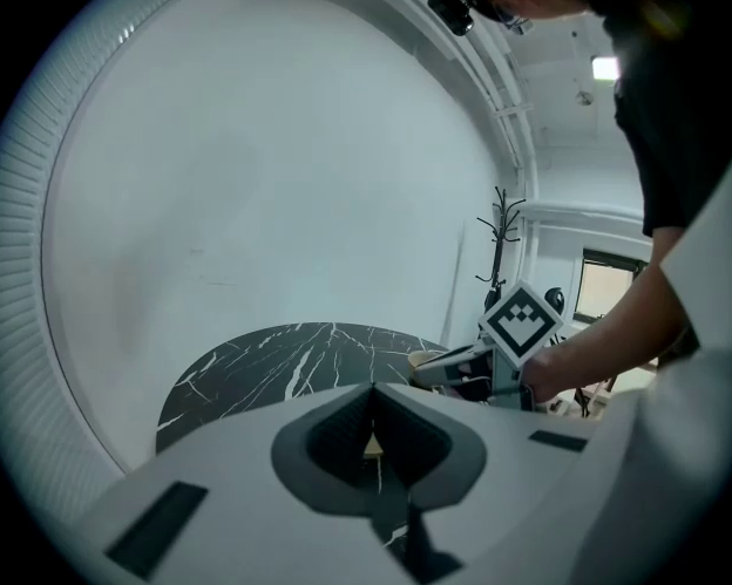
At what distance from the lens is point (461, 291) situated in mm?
1482

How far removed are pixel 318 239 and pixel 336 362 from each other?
0.474 meters

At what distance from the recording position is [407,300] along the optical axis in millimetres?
1061

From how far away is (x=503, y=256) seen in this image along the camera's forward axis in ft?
6.149

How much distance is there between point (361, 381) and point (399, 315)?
699 mm

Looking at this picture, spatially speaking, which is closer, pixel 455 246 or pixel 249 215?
pixel 249 215

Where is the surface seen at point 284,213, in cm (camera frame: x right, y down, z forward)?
(-29.6, -28.7, 58.5)

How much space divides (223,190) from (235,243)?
0.604ft

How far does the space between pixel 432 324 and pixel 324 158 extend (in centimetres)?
123.6

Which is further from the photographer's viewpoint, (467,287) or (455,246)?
(467,287)

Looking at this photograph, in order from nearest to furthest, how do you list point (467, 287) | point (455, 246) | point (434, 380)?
point (434, 380), point (455, 246), point (467, 287)

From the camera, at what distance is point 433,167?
99.2 cm

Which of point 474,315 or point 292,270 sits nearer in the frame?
point 292,270

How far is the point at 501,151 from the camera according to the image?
1.690 meters

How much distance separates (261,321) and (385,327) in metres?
0.641

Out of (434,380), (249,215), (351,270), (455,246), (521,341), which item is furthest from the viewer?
(455,246)

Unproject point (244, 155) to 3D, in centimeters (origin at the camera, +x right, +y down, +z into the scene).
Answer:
(-41.5, -47.2, 45.0)

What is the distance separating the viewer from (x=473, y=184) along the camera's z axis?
52.89 inches

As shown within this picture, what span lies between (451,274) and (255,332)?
1.335 m

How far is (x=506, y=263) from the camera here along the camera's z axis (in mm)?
1858

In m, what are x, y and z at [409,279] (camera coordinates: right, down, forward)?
(0.262, -0.077, 1.037)

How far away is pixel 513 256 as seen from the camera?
1.796m

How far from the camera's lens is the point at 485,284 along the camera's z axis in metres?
1.785
